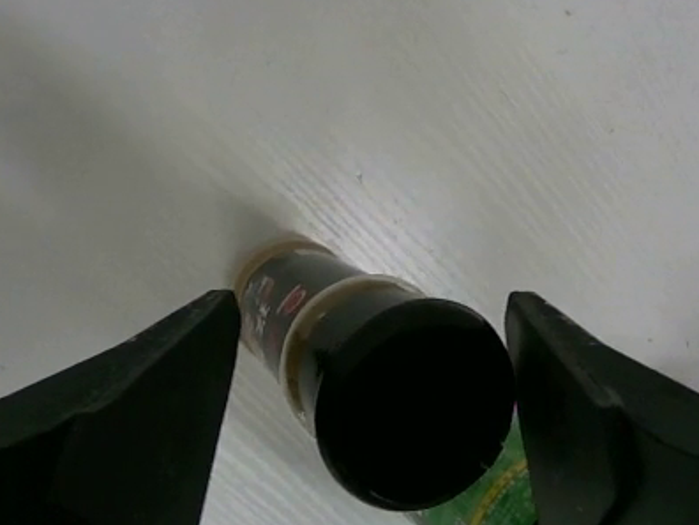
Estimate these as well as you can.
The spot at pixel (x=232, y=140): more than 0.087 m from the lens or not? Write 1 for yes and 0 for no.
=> 1
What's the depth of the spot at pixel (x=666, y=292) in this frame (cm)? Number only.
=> 28.3
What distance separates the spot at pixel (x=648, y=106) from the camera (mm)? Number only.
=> 265
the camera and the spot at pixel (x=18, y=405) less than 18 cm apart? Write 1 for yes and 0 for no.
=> 1
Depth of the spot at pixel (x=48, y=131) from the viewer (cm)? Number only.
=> 19.3
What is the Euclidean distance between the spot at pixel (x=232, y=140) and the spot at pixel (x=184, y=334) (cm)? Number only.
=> 10.4
